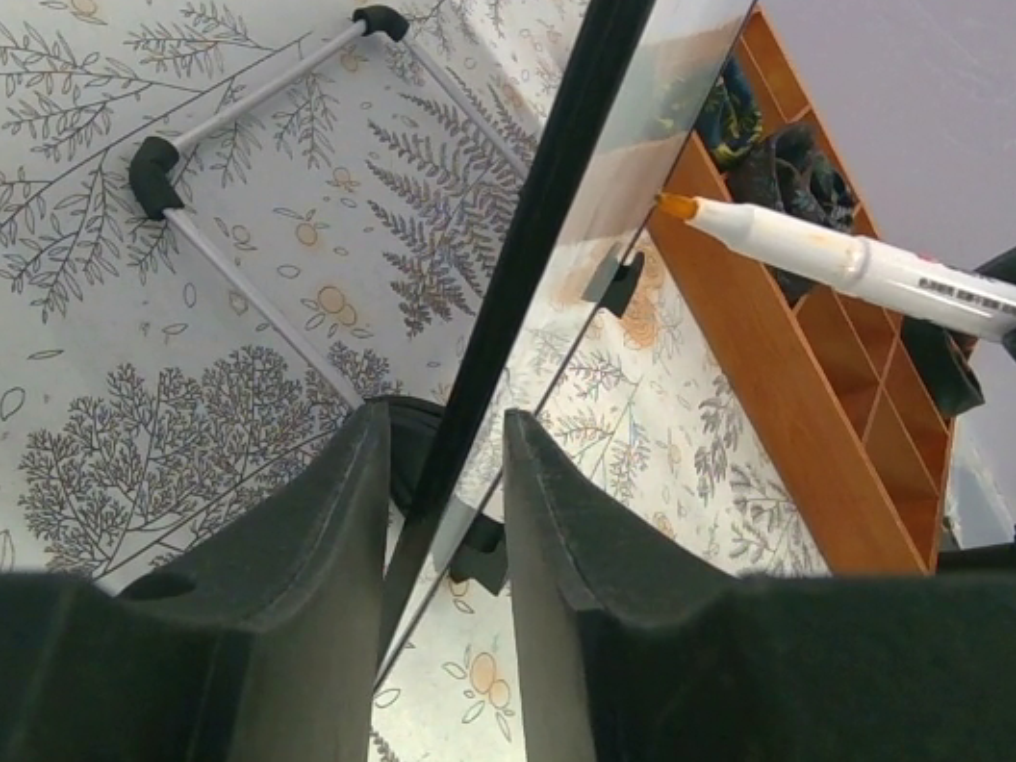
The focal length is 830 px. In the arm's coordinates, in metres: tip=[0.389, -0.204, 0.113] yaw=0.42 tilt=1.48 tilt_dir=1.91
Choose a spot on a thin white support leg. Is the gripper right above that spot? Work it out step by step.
Thin white support leg: pixel (177, 218)
Going straight down, the gripper lands at: (181, 549)
Error right in the picture ≈ -0.024 m
Error up in the picture ≈ 0.092 m
Picture right, in the arm's axes = (cos(yaw), sin(yaw)) = (cos(0.42), sin(0.42)) = (0.913, 0.408)
Picture up, in the arm's axes = (-sin(yaw), cos(yaw)) = (-0.408, 0.913)
Move = error right × picture right + error up × picture up = -0.024 × (0.913, 0.408) + 0.092 × (-0.408, 0.913) = (-0.059, 0.074) m
Goal = tip + move = (0.389, -0.204) + (-0.059, 0.074) = (0.330, -0.130) m
Length of the move = √((-0.059)² + 0.074²) = 0.095 m
Lined up (within 0.02 m)? 0.095 ≥ 0.02, so no
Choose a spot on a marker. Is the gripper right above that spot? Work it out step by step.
Marker: pixel (982, 308)
Going straight down, the gripper lands at: (181, 549)
Error right in the picture ≈ 0.048 m
Error up in the picture ≈ 0.009 m
Picture right, in the arm's axes = (cos(yaw), sin(yaw)) = (cos(0.42), sin(0.42)) = (0.913, 0.408)
Picture up, in the arm's axes = (-sin(yaw), cos(yaw)) = (-0.408, 0.913)
Move = error right × picture right + error up × picture up = 0.048 × (0.913, 0.408) + 0.009 × (-0.408, 0.913) = (0.040, 0.028) m
Goal = tip + move = (0.389, -0.204) + (0.040, 0.028) = (0.429, -0.176) m
Length of the move = √(0.040² + 0.028²) = 0.049 m
Lined up (within 0.02 m)? 0.049 ≥ 0.02, so no
